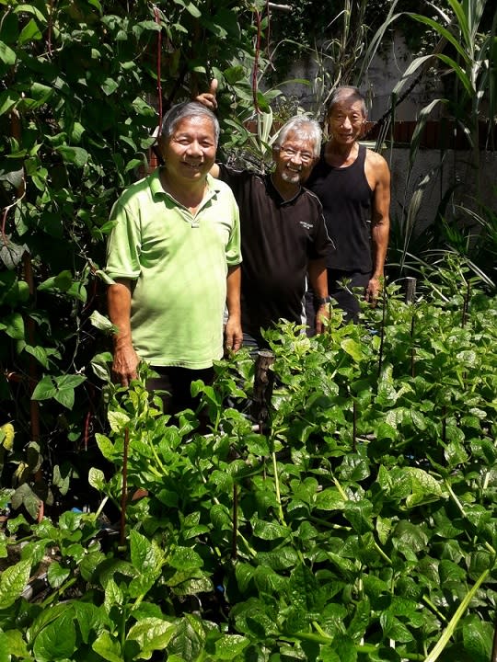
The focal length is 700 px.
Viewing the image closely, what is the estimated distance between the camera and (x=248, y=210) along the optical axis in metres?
2.71

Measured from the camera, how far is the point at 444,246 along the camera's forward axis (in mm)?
4883

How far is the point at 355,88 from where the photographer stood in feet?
10.0

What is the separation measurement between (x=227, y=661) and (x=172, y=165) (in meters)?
1.53

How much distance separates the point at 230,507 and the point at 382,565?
0.27 m

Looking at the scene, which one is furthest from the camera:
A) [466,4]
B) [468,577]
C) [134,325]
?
[466,4]

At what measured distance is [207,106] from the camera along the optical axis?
219 cm

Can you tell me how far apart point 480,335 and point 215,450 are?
950 millimetres

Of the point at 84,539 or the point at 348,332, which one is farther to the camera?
the point at 348,332

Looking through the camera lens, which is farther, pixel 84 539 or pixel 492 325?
pixel 492 325

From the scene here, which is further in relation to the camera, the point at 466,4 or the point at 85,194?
the point at 466,4

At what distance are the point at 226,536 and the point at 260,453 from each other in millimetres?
165

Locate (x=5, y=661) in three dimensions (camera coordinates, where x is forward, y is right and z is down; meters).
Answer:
(0.86, -0.30, 0.41)

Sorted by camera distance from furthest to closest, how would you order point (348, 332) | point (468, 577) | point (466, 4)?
point (466, 4)
point (348, 332)
point (468, 577)

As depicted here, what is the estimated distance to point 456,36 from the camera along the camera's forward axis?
3854 millimetres

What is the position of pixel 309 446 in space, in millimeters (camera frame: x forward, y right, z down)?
(1397, 123, 231)

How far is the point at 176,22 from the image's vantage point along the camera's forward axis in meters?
2.05

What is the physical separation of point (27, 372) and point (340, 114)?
6.01 ft

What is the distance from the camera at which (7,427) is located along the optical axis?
5.54 ft

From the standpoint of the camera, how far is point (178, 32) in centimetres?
207

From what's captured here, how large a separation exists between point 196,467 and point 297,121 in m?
1.81

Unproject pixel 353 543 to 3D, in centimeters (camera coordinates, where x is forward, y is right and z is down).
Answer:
(108, 16, 33)

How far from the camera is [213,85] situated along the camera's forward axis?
7.32 ft
